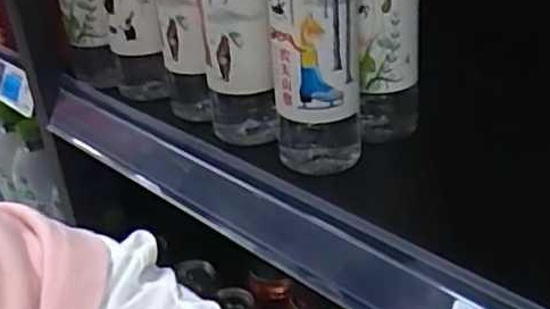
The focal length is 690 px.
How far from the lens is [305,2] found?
17.36 inches

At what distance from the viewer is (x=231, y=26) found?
498 mm

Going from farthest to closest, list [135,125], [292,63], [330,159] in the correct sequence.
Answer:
[135,125] → [330,159] → [292,63]

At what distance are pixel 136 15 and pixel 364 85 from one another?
0.664ft

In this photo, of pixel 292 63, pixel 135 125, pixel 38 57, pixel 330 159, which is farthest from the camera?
pixel 38 57

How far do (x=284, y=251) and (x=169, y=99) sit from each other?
22.0 cm

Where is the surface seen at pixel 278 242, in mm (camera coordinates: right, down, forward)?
(3, 60, 485)

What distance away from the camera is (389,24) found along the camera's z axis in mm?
487

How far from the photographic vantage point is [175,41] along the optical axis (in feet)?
1.833

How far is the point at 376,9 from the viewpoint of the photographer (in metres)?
0.480

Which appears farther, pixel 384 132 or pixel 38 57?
pixel 38 57

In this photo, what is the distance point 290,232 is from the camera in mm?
479

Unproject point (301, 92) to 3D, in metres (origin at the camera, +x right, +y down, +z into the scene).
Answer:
(0.019, -0.043, 0.474)

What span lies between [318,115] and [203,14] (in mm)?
115

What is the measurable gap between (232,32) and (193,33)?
50mm

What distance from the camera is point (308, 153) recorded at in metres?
0.522

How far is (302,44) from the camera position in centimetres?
45.8

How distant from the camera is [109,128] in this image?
2.004ft

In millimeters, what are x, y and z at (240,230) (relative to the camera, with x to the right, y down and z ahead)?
(-24, 53, 506)

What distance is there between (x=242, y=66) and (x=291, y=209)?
4.47 inches

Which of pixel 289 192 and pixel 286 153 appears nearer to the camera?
pixel 289 192

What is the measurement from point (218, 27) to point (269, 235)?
0.503ft

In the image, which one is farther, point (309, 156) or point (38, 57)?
point (38, 57)
